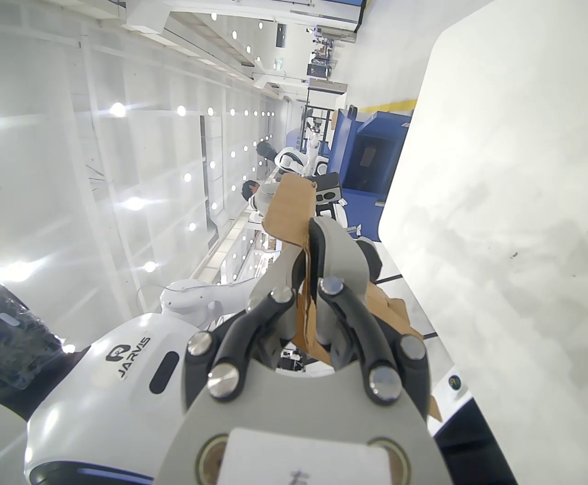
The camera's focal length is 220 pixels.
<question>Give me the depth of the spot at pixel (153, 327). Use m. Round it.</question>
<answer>About 0.37 m</answer>
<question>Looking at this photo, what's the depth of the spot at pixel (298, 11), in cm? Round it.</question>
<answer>About 408 cm</answer>
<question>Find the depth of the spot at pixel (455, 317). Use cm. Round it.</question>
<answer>About 38 cm</answer>
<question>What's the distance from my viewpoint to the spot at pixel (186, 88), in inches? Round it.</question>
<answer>About 191 in</answer>
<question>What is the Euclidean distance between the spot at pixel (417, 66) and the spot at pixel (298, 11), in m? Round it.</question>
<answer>About 3.59 m</answer>
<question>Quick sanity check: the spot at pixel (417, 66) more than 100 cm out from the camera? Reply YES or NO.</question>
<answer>YES</answer>
